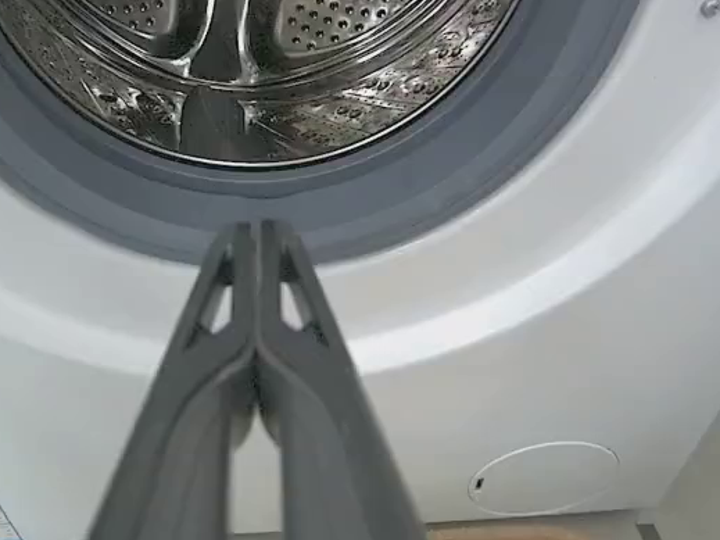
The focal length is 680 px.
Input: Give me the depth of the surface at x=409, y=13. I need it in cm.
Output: Its depth is about 38 cm.
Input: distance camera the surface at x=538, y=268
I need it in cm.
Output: Roughly 42 cm from the viewpoint.
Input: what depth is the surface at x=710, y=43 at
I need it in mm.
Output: The camera is 328 mm from the surface at x=710, y=43.
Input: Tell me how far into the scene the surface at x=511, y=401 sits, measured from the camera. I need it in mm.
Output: It's roughly 477 mm from the lens.
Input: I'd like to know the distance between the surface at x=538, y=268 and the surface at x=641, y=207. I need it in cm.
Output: I'd say 7 cm.
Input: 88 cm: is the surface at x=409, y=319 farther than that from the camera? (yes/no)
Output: No.
